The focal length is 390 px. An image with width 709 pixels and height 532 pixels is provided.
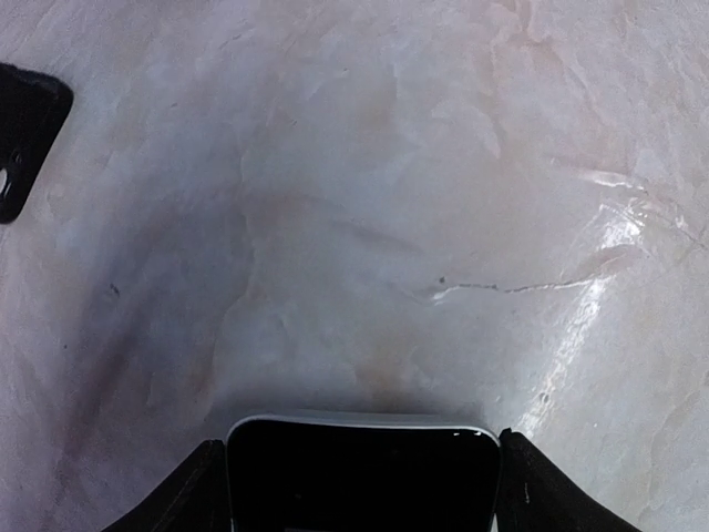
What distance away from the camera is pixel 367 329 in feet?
0.377

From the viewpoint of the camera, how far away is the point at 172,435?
11.7 cm

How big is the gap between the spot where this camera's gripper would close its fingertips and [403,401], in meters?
0.024

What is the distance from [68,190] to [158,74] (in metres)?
0.063

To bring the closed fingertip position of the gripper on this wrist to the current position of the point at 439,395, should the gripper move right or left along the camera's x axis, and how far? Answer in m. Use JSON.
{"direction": "right", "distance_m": 0.023}

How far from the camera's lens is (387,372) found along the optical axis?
0.113 metres

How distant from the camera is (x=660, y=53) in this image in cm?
11.6

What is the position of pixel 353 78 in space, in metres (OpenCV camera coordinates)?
(-0.001, -0.066, 0.126)

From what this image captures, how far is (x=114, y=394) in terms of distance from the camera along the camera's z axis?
0.396ft

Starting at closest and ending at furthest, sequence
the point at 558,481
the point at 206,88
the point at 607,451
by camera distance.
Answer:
the point at 558,481
the point at 607,451
the point at 206,88

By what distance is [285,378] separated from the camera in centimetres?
11.5

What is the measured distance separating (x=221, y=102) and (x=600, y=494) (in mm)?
195

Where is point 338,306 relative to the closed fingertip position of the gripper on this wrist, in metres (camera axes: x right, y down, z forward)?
(-0.006, -0.039, 0.022)

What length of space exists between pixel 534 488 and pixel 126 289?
139 mm

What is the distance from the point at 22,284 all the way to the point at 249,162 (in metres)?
0.123

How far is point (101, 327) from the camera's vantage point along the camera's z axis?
124mm

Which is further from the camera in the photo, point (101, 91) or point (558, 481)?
point (101, 91)

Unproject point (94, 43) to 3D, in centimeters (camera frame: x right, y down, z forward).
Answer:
(-13.3, -11.4, 14.5)

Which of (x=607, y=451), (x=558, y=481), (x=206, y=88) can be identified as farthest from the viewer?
(x=206, y=88)

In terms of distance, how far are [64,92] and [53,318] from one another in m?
0.106

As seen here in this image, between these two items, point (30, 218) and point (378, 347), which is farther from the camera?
point (30, 218)

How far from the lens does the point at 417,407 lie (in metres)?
0.111

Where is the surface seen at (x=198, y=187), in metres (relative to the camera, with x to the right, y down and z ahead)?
(-0.054, -0.027, 0.126)

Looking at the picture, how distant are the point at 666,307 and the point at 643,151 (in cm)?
5.7

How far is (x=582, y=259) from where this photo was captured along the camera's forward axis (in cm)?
11.1

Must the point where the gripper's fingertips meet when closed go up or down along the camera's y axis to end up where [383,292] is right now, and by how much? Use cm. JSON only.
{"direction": "up", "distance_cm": 4.3}
